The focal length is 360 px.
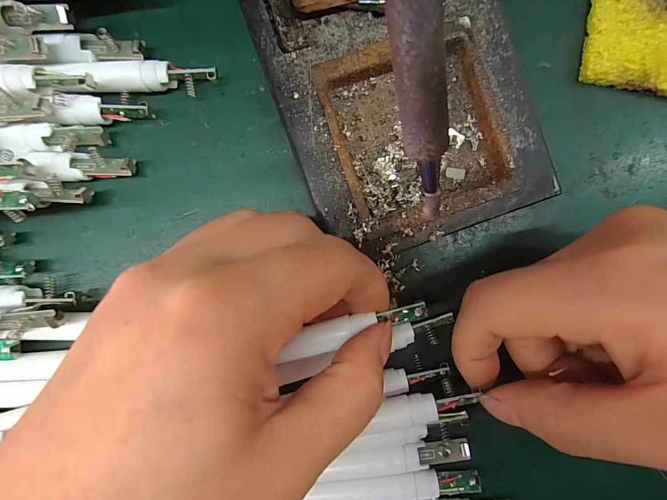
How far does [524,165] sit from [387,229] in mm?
64

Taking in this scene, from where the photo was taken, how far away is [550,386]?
10.9 cm

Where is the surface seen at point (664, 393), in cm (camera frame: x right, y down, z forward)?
(8.5, 3.7, 8.6)

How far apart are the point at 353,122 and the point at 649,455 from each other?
0.487 ft

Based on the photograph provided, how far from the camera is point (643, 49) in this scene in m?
0.15

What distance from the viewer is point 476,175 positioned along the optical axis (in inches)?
6.07

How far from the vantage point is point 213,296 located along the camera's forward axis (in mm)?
80

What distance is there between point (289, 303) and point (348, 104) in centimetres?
10.3

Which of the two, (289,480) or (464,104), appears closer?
(289,480)

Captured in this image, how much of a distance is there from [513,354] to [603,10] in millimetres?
154

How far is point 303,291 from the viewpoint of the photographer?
8.9 centimetres

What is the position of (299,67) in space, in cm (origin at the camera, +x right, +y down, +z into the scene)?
(-1.3, -7.4, 14.7)

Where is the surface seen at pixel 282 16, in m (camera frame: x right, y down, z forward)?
(-0.020, -0.093, 0.145)

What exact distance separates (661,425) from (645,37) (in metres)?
0.16

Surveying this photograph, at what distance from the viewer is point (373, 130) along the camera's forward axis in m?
0.15

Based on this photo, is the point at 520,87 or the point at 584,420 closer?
the point at 584,420

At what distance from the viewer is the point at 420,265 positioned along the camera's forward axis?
157 millimetres

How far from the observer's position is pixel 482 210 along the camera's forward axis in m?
0.15

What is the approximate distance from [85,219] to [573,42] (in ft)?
0.76

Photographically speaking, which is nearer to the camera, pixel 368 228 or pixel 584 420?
pixel 584 420

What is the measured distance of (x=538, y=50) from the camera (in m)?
0.16
